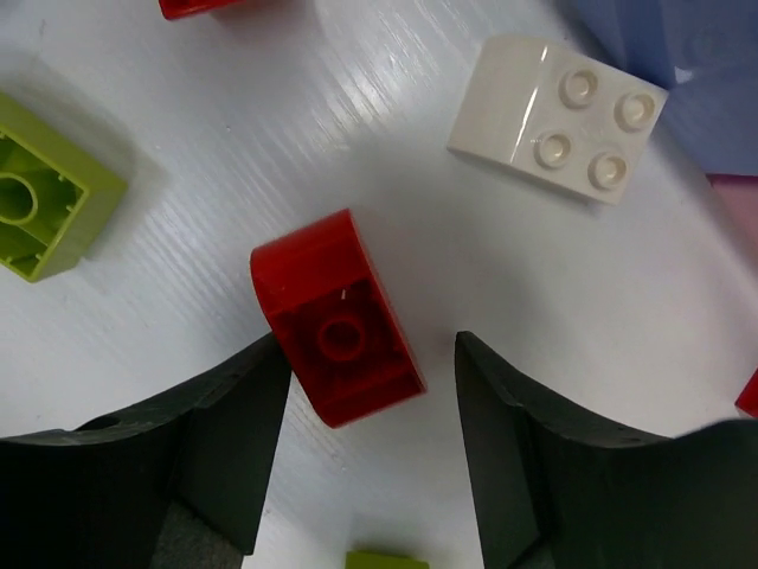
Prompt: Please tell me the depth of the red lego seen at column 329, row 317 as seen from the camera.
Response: approx. 12.3cm

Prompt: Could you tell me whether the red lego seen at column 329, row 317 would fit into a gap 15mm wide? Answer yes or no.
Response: no

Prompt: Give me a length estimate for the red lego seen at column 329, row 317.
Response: approx. 5.5cm

